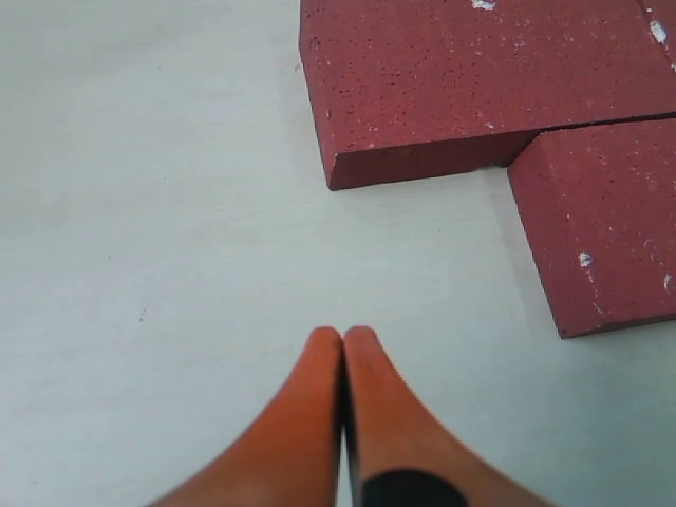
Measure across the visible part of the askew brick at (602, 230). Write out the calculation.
Actual size ≈ 12.2 cm
Edge pixels: (589, 127), (615, 328)
Size in the image = √((615 − 589)² + (328 − 127)²) = 203 px
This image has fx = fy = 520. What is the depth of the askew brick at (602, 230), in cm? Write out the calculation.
Distance from the camera = focal length × actual size ÷ size in the image = 520 × 12.2 ÷ 203 = 31.3 cm
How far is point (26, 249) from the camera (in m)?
0.30
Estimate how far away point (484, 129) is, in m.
0.31
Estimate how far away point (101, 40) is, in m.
0.37
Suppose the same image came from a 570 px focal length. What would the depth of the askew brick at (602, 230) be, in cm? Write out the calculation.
Distance from the camera = focal length × actual size ÷ size in the image = 570 × 12.2 ÷ 203 = 34.3 cm
